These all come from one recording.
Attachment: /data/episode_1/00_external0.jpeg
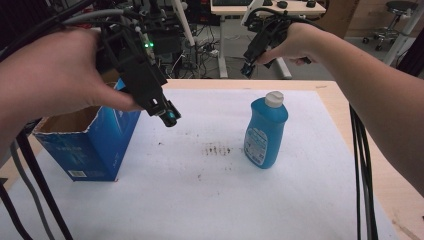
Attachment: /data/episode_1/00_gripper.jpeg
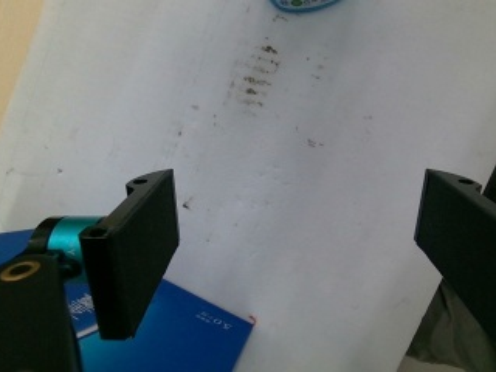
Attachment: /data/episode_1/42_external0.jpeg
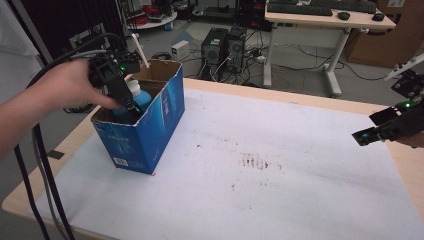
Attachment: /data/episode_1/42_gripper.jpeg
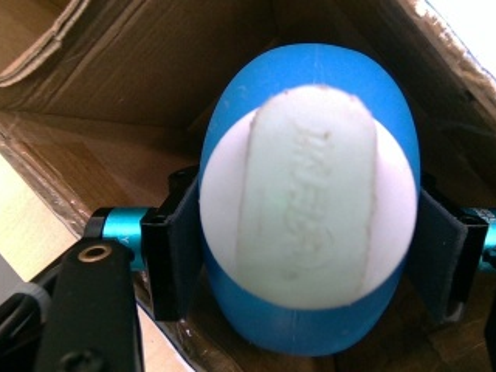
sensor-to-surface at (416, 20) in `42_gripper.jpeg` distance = 2.7 inches
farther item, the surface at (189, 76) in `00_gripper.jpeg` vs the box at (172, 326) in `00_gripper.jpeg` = The surface at (189, 76) in `00_gripper.jpeg`
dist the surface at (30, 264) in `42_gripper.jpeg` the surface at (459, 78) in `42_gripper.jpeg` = 13.6 inches
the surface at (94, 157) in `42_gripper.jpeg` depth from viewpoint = 4.4 inches
